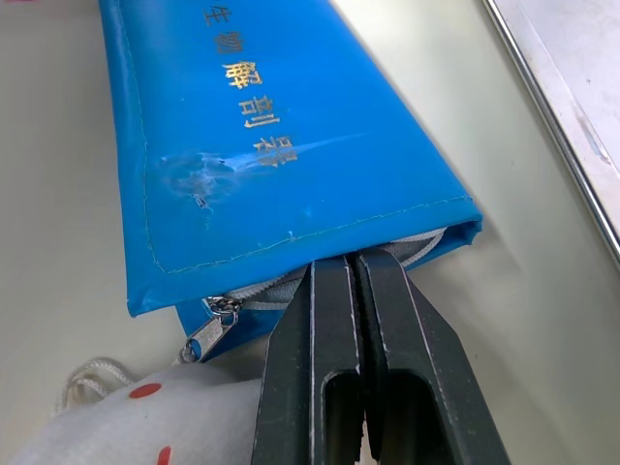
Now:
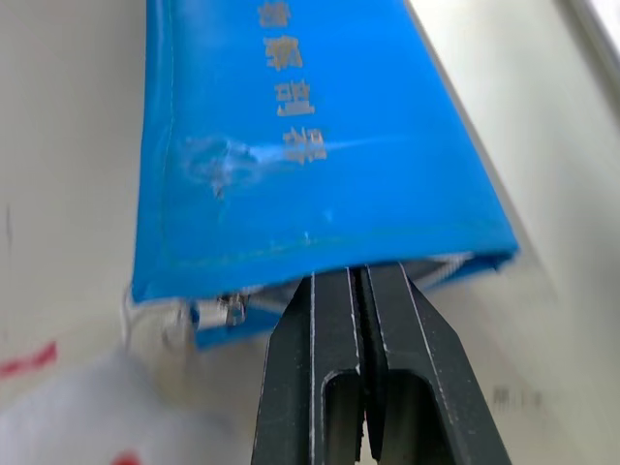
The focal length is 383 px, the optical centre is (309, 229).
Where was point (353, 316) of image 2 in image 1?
on the gripper
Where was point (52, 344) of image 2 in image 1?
out of view
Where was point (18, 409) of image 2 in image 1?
out of view
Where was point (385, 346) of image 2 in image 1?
on the gripper
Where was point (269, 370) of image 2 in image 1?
on the gripper
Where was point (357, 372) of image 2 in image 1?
on the gripper
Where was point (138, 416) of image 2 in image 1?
out of view
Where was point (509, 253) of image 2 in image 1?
on the gripper
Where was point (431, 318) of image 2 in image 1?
on the gripper
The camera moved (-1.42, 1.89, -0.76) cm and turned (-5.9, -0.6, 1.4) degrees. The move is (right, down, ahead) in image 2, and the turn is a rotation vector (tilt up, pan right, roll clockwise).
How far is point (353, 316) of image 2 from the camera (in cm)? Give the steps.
Match in image 1: it moves with the camera, so can't triangulate
Estimated depth ≈ 6.6 cm
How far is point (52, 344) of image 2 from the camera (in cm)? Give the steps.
Match in image 1: out of view, so can't triangulate
Estimated depth ≈ 10.8 cm
